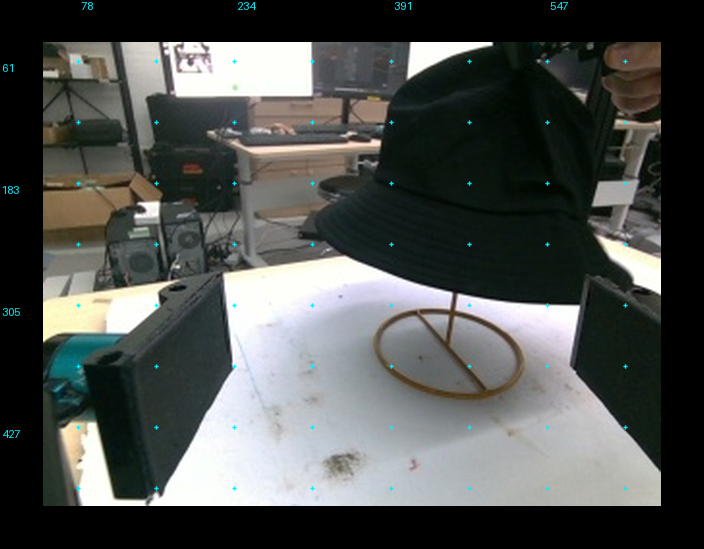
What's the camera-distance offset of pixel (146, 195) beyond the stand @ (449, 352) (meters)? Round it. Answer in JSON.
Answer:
{"estimate_m": 2.1}
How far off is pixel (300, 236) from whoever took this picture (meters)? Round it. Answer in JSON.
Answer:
{"estimate_m": 2.5}
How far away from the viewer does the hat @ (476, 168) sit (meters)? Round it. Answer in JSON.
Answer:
{"estimate_m": 0.3}
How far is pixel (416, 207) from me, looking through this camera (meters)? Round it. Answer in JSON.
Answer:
{"estimate_m": 0.3}
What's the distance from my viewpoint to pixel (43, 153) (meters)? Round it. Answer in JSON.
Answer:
{"estimate_m": 2.8}
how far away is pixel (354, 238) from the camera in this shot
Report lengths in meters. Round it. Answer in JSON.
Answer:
{"estimate_m": 0.3}
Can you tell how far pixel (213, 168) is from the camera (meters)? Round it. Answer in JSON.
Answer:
{"estimate_m": 2.8}
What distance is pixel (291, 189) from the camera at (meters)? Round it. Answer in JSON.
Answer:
{"estimate_m": 3.0}
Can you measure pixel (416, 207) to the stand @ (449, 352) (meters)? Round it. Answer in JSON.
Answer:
{"estimate_m": 0.2}
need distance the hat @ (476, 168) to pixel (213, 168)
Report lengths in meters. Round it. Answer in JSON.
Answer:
{"estimate_m": 2.8}
